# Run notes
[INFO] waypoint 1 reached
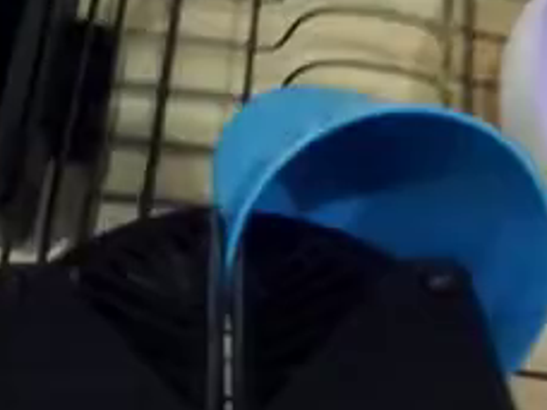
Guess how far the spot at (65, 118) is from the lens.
36.0 cm
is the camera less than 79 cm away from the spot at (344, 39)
Yes
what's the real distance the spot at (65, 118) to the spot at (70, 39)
3.8 cm
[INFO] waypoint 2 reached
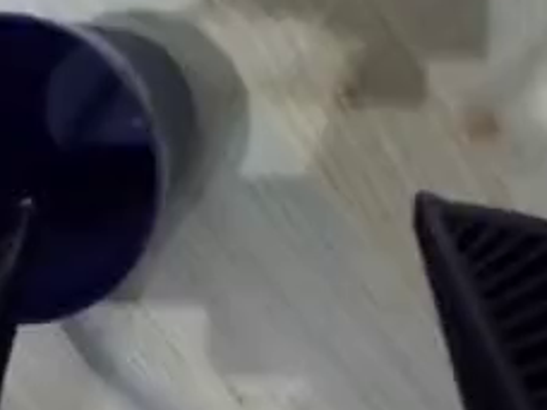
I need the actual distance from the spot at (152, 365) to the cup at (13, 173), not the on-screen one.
9.2 cm
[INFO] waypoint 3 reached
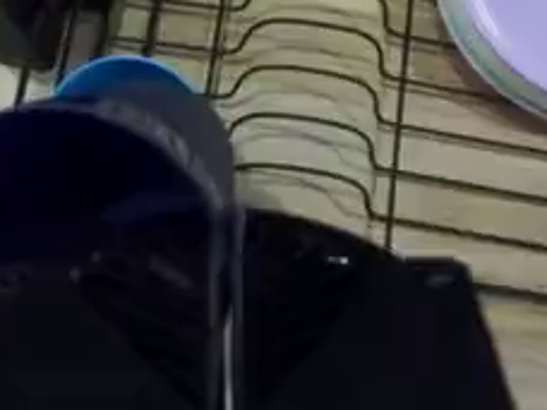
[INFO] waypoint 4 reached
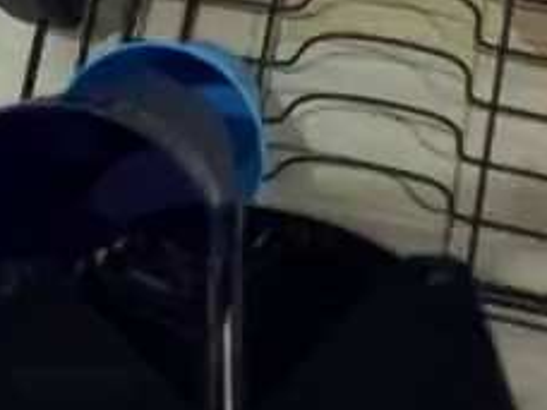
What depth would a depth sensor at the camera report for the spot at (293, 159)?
41.6 cm
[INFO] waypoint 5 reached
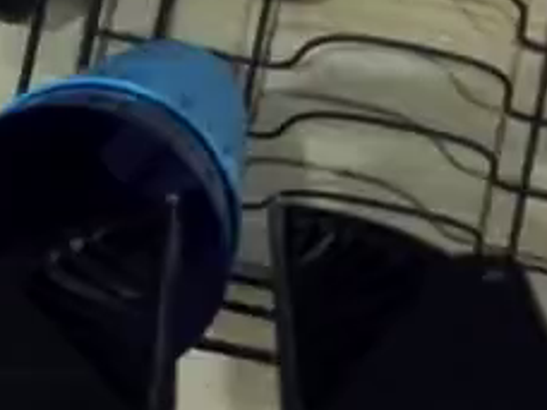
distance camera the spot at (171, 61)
26.2 cm
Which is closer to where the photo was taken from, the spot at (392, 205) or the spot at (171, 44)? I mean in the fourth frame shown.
The spot at (171, 44)
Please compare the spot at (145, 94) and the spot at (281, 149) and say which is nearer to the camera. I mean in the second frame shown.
The spot at (145, 94)
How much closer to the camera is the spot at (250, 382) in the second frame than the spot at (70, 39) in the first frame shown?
4.9 cm
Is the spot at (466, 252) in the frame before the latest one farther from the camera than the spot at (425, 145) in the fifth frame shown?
Yes
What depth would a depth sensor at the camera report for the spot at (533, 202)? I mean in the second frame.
29.8 cm
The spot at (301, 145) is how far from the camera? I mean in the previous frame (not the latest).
41.9 cm
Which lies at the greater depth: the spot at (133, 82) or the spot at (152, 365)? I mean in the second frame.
The spot at (152, 365)
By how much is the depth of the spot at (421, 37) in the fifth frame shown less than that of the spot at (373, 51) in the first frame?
9.6 cm
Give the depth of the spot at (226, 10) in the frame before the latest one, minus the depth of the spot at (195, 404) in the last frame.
7.4 cm
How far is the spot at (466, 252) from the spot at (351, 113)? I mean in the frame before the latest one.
8.4 cm
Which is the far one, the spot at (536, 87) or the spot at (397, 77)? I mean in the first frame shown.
The spot at (397, 77)
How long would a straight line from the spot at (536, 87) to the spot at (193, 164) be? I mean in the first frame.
15.5 cm
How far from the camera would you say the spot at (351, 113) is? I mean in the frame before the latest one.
42.2 cm
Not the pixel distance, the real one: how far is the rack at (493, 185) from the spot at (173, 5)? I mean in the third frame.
21.2 cm
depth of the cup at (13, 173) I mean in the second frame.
27.8 cm
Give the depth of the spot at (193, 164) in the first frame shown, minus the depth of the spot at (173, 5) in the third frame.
-10.2 cm
